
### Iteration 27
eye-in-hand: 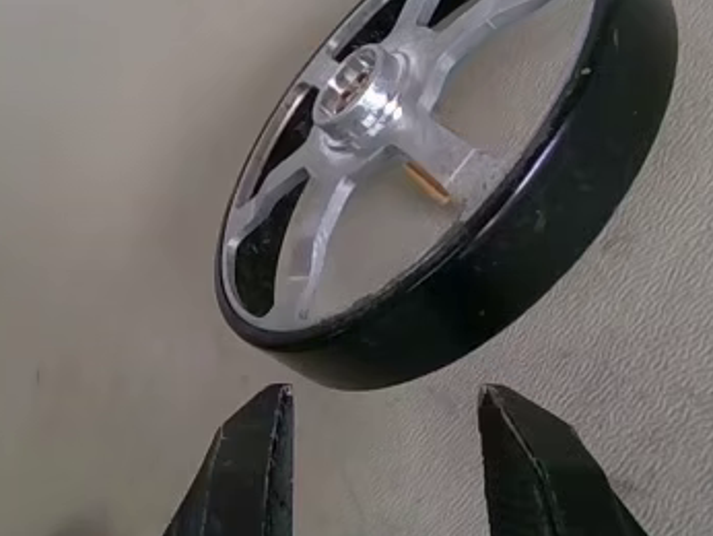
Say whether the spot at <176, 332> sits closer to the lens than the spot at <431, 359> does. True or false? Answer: false
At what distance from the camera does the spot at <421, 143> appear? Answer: 13.6 centimetres
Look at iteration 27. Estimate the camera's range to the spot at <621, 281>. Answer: 12.1 centimetres

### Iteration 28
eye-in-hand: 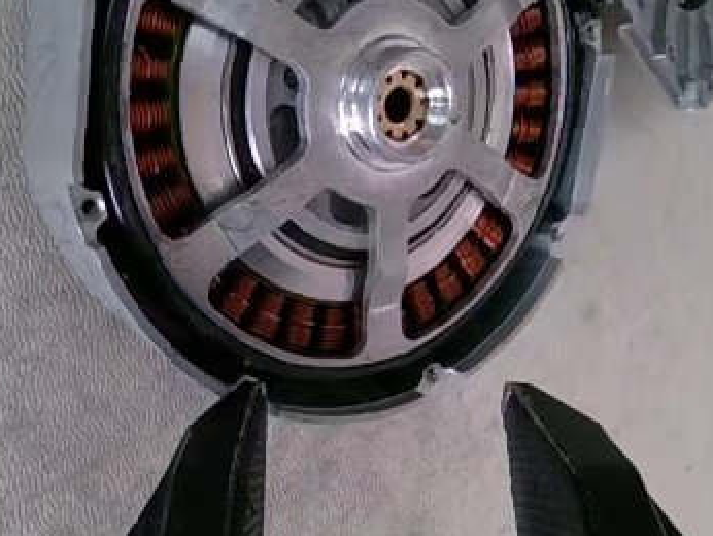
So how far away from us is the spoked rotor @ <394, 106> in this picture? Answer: 11.8 centimetres
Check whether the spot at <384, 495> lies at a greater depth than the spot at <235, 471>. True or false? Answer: true
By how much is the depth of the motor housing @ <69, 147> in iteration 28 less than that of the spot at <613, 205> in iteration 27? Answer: 2.2 centimetres
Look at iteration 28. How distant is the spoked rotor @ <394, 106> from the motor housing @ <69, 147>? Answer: 4.7 centimetres
